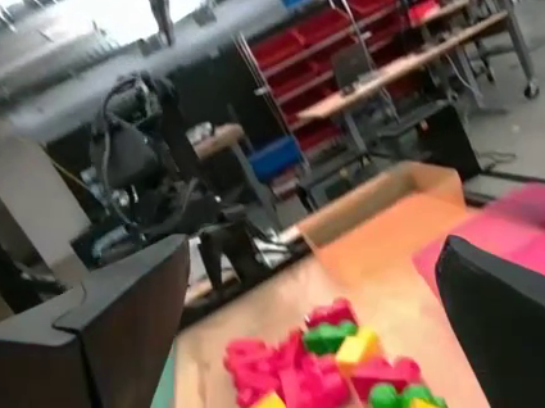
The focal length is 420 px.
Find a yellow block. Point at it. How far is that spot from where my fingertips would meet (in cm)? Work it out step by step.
Where the fingertips would meet: pixel (317, 250), depth ≈ 10.9 cm
Yellow block: pixel (359, 348), depth ≈ 45.5 cm
Forward = object depth − fingertip depth = 45.5 − 10.9 = 34.6 cm
Right of the fingertips ≈ 8.0 cm
Down from the fingertips ≈ 16.7 cm
Distance = √(forward² + right² + down²) = √(34.6² + 8.0² + 16.7²) = 39.2 cm
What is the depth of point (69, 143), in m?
4.707
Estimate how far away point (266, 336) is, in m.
0.622
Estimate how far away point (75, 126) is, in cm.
469.7
